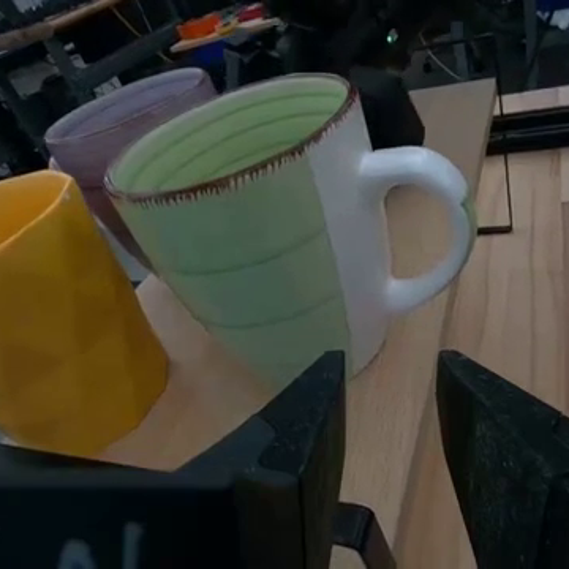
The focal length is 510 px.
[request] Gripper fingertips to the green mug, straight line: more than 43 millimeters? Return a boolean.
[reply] True
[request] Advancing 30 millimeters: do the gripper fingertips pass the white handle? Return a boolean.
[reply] False
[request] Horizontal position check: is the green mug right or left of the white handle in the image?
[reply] Left.
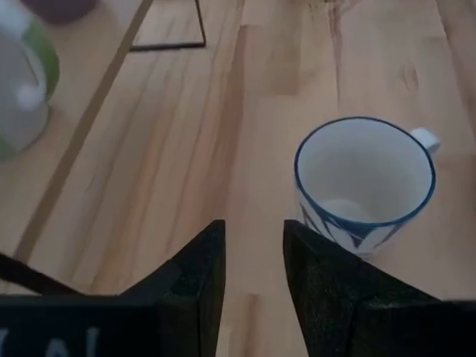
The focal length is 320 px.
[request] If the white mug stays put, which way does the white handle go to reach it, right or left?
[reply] Right.
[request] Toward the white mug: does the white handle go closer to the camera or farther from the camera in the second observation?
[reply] Farther.
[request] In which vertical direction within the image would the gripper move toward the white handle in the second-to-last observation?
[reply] Up.
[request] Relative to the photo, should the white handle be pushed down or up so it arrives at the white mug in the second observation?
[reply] Down.
